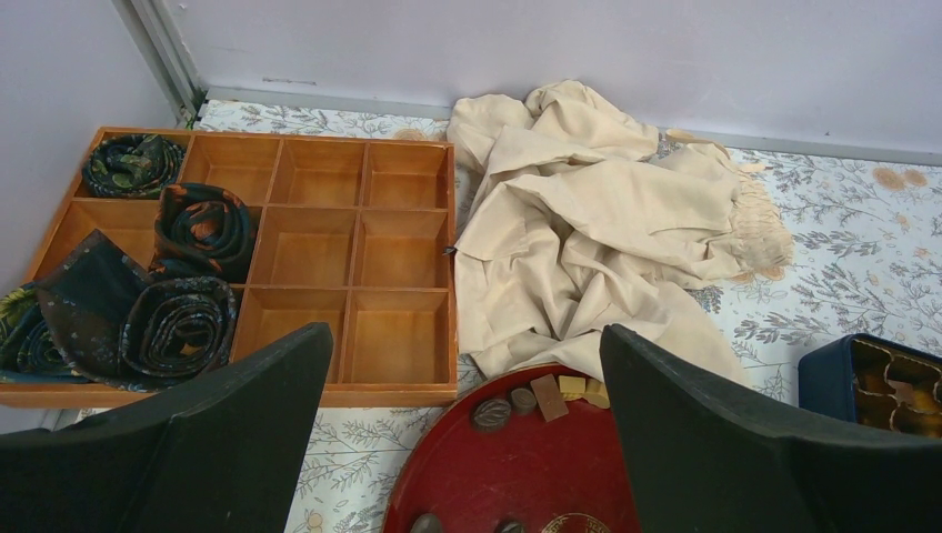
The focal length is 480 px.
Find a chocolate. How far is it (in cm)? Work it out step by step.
Pixel: (492, 413)
Edges: (472, 415), (509, 415)
Size in the image = 509 - 472 = 37 px
Physical size ≈ 3.0 cm
Depth = focal length * physical size / size in the image = 480 * 3.0 / 37 = 38.9 cm
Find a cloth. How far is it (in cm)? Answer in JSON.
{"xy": [136, 161], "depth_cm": 41.1}
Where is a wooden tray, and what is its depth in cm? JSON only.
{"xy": [358, 215], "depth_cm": 44.1}
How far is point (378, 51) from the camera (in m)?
0.535
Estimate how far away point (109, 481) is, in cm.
5.9
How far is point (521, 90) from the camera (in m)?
0.578
